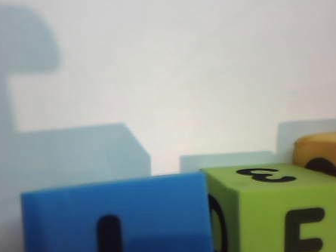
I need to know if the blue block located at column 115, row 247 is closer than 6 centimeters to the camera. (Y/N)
N
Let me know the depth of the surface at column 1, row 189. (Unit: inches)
~6.2 inches
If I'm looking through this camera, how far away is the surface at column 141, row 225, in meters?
~0.091 meters
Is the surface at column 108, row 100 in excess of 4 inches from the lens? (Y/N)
Y
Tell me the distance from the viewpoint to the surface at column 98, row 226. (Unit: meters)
~0.089 meters
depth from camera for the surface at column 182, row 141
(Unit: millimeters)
~174 millimeters
